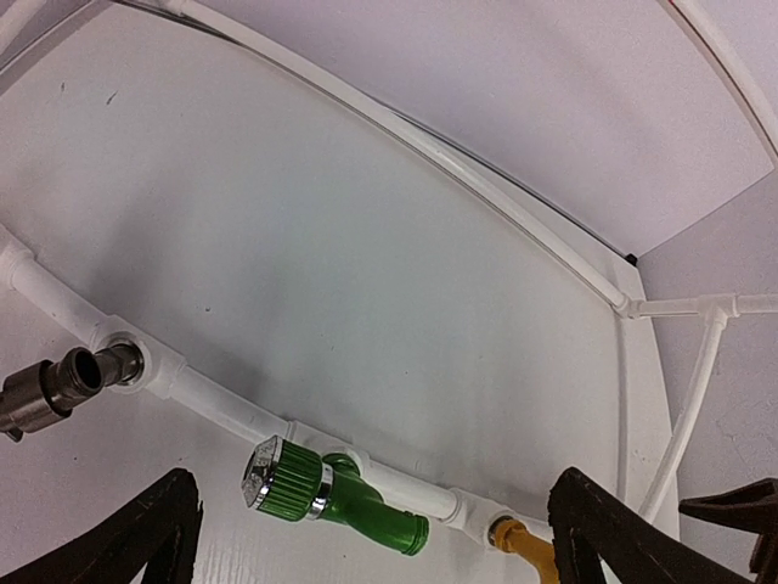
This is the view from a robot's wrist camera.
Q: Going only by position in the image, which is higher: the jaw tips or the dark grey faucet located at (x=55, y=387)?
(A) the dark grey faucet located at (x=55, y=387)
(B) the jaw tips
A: A
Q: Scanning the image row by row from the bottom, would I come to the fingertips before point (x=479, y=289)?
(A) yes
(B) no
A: A
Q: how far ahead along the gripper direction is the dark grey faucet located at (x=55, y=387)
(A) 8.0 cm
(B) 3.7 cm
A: B
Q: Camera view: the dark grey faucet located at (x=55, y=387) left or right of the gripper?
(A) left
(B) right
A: A
